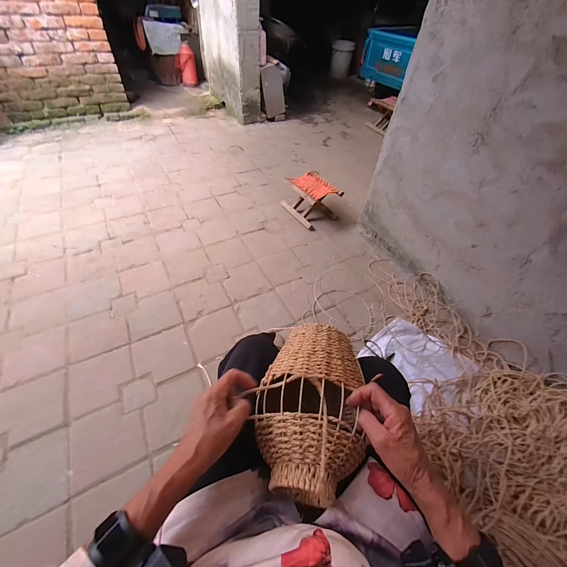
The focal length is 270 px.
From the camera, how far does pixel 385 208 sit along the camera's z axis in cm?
132.7

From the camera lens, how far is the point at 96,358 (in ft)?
3.160

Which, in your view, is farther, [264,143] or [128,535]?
[264,143]

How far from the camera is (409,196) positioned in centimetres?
118.3

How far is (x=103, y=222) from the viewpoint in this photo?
146.4cm

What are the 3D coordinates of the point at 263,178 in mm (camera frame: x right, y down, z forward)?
(-143, -740, 1872)

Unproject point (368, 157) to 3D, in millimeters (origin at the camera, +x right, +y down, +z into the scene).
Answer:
(656, -977, 2061)

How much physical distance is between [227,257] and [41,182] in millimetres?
1345

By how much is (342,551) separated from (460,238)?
3.665ft

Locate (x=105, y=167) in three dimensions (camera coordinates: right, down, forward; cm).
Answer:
(-122.3, -79.9, 183.5)

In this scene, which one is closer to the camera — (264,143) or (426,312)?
(426,312)

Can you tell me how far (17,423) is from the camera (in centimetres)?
82.4

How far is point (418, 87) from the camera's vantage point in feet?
3.185

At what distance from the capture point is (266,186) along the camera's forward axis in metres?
1.791

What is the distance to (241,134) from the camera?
2.353 metres

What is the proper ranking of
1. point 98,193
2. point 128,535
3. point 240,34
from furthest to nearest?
point 240,34 > point 98,193 > point 128,535

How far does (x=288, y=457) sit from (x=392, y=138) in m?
1.241

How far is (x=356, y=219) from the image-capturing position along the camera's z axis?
1642 millimetres

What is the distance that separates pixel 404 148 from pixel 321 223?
58.9 centimetres

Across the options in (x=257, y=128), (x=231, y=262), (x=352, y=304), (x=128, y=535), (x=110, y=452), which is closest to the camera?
(x=128, y=535)

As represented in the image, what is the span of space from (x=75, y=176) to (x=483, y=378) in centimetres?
245.4

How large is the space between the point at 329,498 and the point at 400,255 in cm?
123.7

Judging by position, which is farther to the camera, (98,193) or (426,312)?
(98,193)
